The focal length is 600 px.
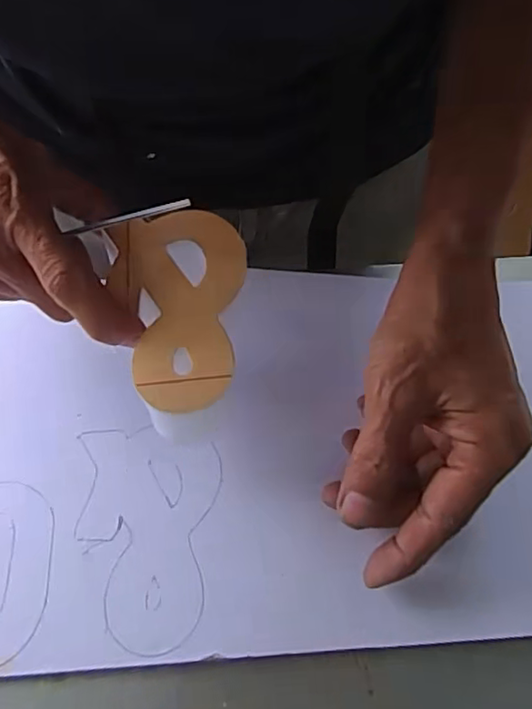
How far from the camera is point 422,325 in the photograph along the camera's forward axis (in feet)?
0.839

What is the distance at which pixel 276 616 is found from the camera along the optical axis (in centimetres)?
28.7

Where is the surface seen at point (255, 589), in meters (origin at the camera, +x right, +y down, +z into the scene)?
(-0.005, 0.113, 0.293)

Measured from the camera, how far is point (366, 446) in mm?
263

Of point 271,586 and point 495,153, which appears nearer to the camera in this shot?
point 495,153

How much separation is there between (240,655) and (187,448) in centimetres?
10.4

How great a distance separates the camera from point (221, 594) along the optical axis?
28.9 centimetres

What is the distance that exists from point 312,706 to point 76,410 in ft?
0.630

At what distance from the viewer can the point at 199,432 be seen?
0.330m

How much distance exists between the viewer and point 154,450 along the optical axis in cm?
32.7

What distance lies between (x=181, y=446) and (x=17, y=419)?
0.306 ft

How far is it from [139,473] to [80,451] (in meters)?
0.035

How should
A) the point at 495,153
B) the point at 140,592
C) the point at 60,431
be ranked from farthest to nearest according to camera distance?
the point at 60,431 → the point at 140,592 → the point at 495,153

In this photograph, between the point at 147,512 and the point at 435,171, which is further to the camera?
the point at 147,512

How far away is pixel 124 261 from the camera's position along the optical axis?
0.967 feet

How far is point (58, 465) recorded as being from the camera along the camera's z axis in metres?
0.322

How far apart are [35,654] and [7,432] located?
114mm

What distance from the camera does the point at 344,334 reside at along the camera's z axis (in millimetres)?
365

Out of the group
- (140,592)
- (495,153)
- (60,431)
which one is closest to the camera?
(495,153)

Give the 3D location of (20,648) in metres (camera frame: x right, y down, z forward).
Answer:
(-0.111, 0.132, 0.275)

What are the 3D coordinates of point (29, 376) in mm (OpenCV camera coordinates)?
(-138, 13, 351)

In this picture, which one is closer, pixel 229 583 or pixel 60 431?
pixel 229 583

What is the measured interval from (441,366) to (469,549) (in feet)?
0.380
